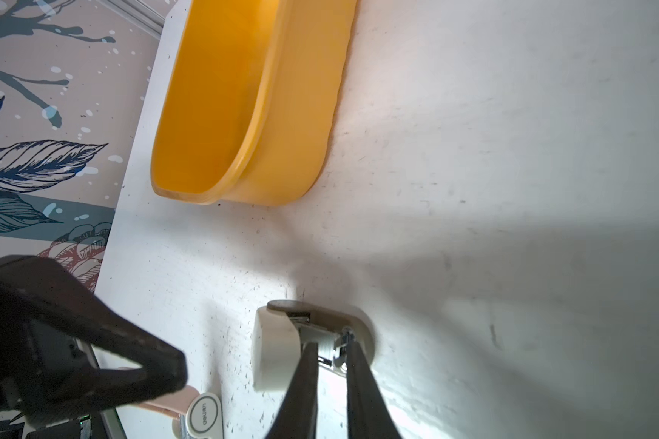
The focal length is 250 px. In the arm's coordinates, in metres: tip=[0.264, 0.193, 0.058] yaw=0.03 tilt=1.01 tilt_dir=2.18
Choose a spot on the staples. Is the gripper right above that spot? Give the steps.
Staples: pixel (326, 348)
Going straight down, the gripper lands at: (387, 339)
Offset right in the image ≈ -0.022 m
Offset up in the image ≈ -0.003 m
Image right, in the arm's axes = (cos(yaw), sin(yaw)) = (cos(0.03), sin(0.03)) = (1.000, 0.030)
Image up, in the arm's axes = (-sin(yaw), cos(yaw)) = (-0.030, 1.000)
Move = offset right × image right + offset up × image up = -0.022 × (1.000, 0.030) + (-0.003) × (-0.030, 1.000) = (-0.022, -0.004) m
New position = tip + move = (0.264, 0.193) + (-0.022, -0.004) = (0.242, 0.189) m
Length of the move = √((-0.022)² + (-0.004)²) = 0.022 m
Lined up (within 0.02 m)? 0.022 ≥ 0.02, so no
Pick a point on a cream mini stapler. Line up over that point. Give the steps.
Cream mini stapler: pixel (274, 350)
Going straight down, the gripper lands at: (387, 339)
Offset right in the image ≈ -0.026 m
Offset up in the image ≈ -0.001 m
Image right, in the arm's axes = (cos(yaw), sin(yaw)) = (cos(0.03), sin(0.03)) = (1.000, 0.030)
Image up, in the arm's axes = (-sin(yaw), cos(yaw)) = (-0.030, 1.000)
Move = offset right × image right + offset up × image up = -0.026 × (1.000, 0.030) + (-0.001) × (-0.030, 1.000) = (-0.026, -0.002) m
New position = tip + move = (0.264, 0.193) + (-0.026, -0.002) = (0.238, 0.191) m
Length of the move = √((-0.026)² + (-0.002)²) = 0.026 m
Already lined up (within 0.02 m)? 0.026 ≥ 0.02, so no
